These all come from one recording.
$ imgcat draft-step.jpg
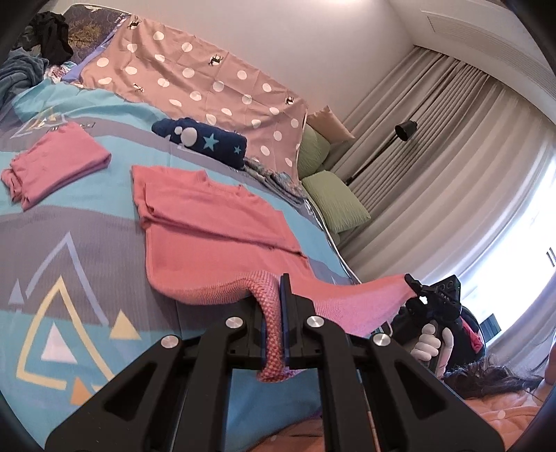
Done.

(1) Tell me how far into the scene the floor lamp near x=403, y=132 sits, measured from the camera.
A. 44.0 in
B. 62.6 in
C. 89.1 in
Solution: A
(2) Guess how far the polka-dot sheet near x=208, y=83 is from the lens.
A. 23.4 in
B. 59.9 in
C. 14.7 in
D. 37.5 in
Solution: D
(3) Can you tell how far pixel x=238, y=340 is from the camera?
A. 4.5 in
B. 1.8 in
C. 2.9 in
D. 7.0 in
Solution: C
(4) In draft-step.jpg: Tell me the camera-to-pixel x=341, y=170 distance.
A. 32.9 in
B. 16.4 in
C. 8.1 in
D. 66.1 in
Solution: D
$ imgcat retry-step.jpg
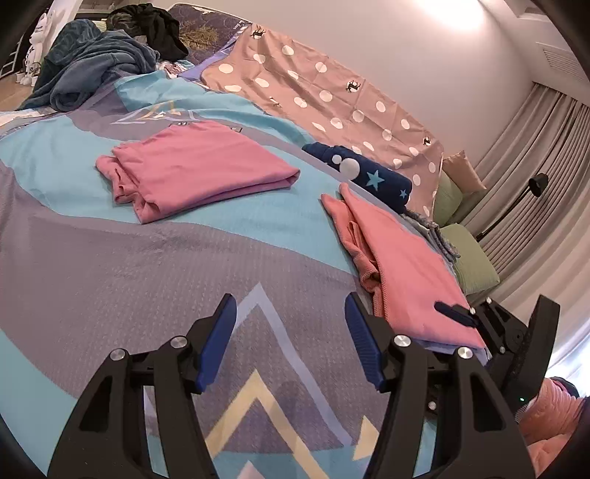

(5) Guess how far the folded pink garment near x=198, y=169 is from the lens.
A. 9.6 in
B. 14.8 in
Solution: A
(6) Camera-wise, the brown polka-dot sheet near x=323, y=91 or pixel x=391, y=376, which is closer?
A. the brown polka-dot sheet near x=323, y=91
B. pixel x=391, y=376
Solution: B
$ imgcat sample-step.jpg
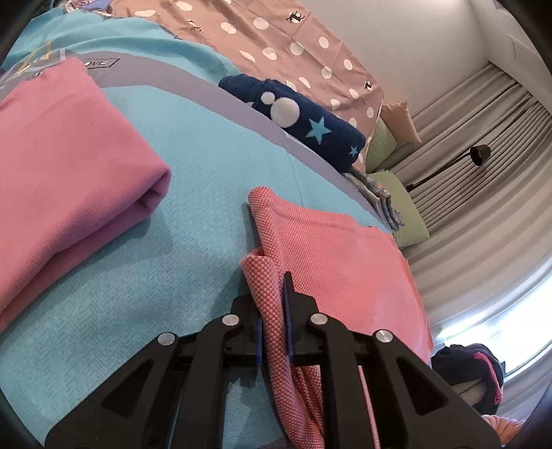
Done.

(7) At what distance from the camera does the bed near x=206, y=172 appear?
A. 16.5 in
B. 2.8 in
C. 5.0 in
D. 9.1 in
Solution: C
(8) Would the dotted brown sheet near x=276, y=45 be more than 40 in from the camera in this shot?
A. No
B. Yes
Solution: A
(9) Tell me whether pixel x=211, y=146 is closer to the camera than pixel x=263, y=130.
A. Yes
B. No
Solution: A
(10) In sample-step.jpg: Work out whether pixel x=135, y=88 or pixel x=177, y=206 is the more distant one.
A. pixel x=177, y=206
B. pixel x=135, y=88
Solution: B
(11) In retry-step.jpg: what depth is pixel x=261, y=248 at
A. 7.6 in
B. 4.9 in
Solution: A
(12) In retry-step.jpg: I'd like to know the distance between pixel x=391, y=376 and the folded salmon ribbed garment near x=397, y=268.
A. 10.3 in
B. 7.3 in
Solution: A
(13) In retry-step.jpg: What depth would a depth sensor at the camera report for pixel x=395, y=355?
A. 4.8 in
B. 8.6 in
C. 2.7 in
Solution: C
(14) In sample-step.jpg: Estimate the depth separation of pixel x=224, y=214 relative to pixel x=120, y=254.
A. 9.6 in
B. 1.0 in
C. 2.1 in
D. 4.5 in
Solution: C
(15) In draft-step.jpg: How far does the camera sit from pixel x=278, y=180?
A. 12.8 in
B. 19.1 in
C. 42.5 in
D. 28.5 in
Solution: D
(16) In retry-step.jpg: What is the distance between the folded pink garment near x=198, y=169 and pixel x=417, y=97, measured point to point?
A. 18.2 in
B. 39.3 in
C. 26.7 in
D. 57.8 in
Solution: D
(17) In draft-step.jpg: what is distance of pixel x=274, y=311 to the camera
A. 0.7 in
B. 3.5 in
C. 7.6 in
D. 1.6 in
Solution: B
